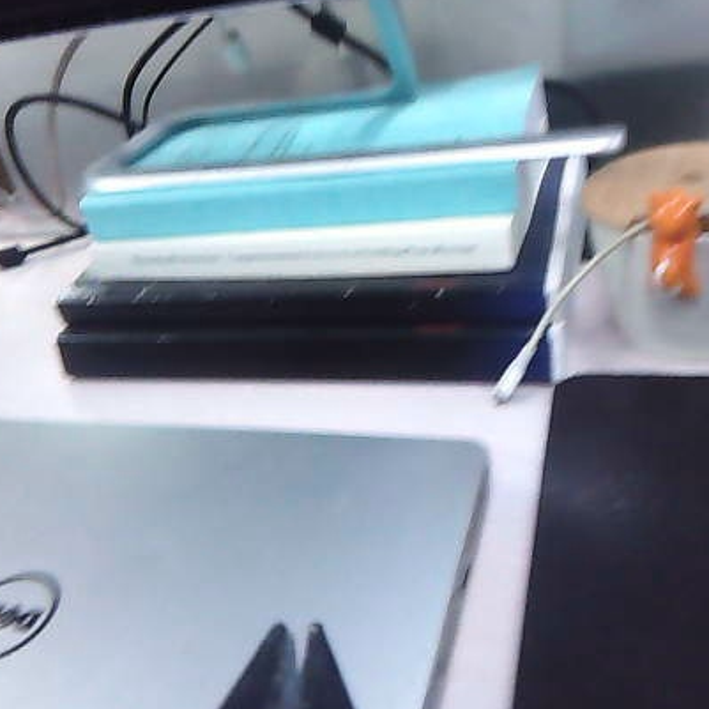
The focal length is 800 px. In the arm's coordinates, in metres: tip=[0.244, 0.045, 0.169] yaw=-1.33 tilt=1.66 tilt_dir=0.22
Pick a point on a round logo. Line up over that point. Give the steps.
Round logo: pixel (9, 612)
Spot straight below the gripper: below the image
Offset right in the image ~ -0.155 m
Offset up in the image ~ 0.150 m
Image right, in the arm's axes = (cos(yaw), sin(yaw)) = (cos(-1.33), sin(-1.33)) = (0.238, -0.971)
Image up, in the arm's axes = (-sin(yaw), cos(yaw)) = (0.971, 0.238)
Move = offset right * image right + offset up * image up = -0.155 * (0.238, -0.971) + 0.150 * (0.971, 0.238) = (0.109, 0.186) m
New position = tip + move = (0.244, 0.045) + (0.109, 0.186) = (0.353, 0.231) m
Distance to move = sqrt(0.109**2 + 0.186**2) = 0.216 m
Lined up to begin with (within 0.02 m)? 0.216 >= 0.02, so no
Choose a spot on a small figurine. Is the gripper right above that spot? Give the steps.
Small figurine: pixel (674, 209)
Spot straight below the gripper: below the image
Offset right in the image ~ 0.121 m
Offset up in the image ~ 0.255 m
Image right, in the arm's axes = (cos(yaw), sin(yaw)) = (cos(-1.33), sin(-1.33)) = (0.238, -0.971)
Image up, in the arm's axes = (-sin(yaw), cos(yaw)) = (0.971, 0.238)
Move = offset right * image right + offset up * image up = 0.121 * (0.238, -0.971) + 0.255 * (0.971, 0.238) = (0.276, -0.057) m
New position = tip + move = (0.244, 0.045) + (0.276, -0.057) = (0.520, -0.012) m
Distance to move = sqrt(0.276**2 + (-0.057)**2) = 0.282 m
Lined up (within 0.02 m)? 0.282 >= 0.02, so no
